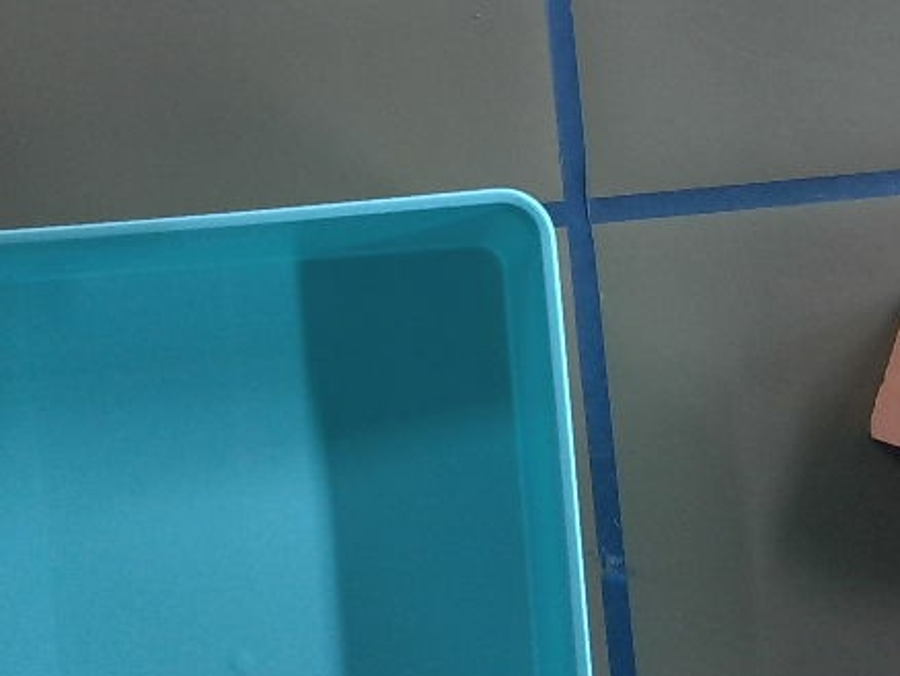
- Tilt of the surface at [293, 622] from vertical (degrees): 90
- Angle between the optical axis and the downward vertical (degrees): 3
